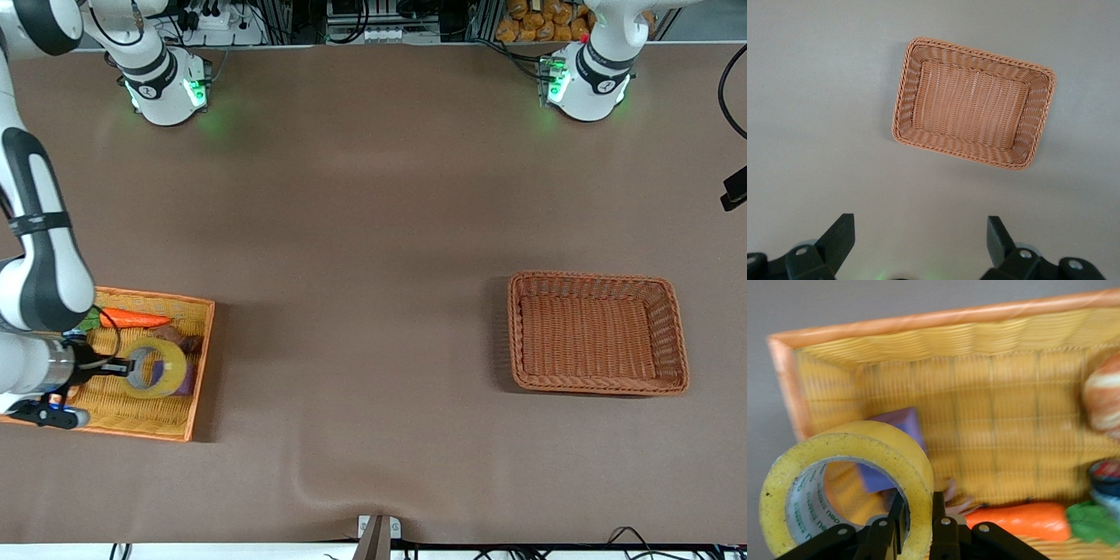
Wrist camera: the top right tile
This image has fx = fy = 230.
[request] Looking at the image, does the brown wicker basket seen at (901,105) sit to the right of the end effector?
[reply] no
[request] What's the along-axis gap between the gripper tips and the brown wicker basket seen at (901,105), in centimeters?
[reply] 37.3 centimeters more.
